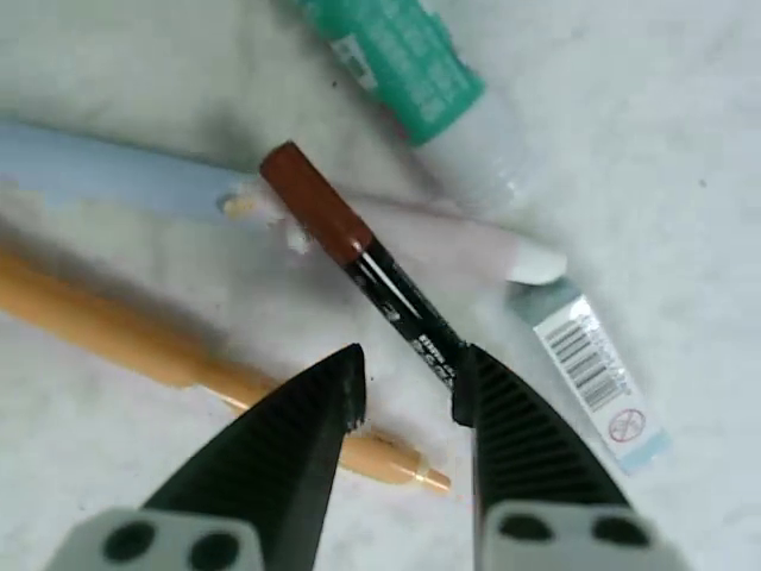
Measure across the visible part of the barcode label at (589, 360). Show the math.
Real span ≈ 1.4 cm
Edge pixels: (567, 375), (605, 351)
Apparent span = √((605 − 567)² + (375 − 351)²) = 45 px
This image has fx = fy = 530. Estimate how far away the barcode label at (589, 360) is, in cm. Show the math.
Depth = focal length × real span / apparent span = 530 × 1.4 / 45 = 16.5 cm
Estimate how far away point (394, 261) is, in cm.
13.4
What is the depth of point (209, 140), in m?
0.125
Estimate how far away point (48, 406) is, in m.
0.137
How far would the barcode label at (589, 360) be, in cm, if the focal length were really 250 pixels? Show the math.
Depth = focal length × real span / apparent span = 250 × 1.4 / 45 = 7.8 cm
